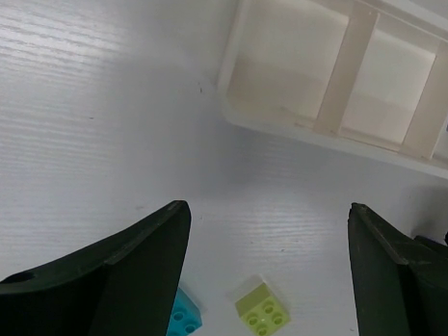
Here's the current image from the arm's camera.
If you stood in front of the camera looking at it, would the white tray located at [336, 64] be on your left?
[A] yes [B] no
A
Suppose the lens faces north horizontally: is the white tray located at [336, 64] more to the west or east of the image centre?
[A] west [B] east
B
